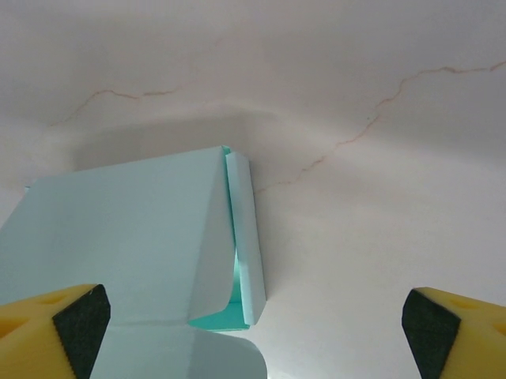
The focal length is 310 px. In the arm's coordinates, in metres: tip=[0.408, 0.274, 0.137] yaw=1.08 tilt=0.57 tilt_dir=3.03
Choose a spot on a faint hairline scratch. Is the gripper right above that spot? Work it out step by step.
Faint hairline scratch: pixel (447, 69)
Spot straight below the gripper: (296, 249)
Error right in the image ≈ 0.094 m
Error up in the image ≈ 0.116 m
Image right, in the arm's axes = (cos(yaw), sin(yaw)) = (cos(1.08), sin(1.08)) = (0.471, 0.882)
Image up, in the arm's axes = (-sin(yaw), cos(yaw)) = (-0.882, 0.471)
Move = error right * image right + error up * image up = 0.094 * (0.471, 0.882) + 0.116 * (-0.882, 0.471) = (-0.058, 0.138) m
Target = tip + move = (0.408, 0.274) + (-0.058, 0.138) = (0.350, 0.412) m
Length of the move = sqrt((-0.058)^2 + 0.138^2) = 0.150 m
Lined up (within 0.02 m)? 0.150 >= 0.02, so no
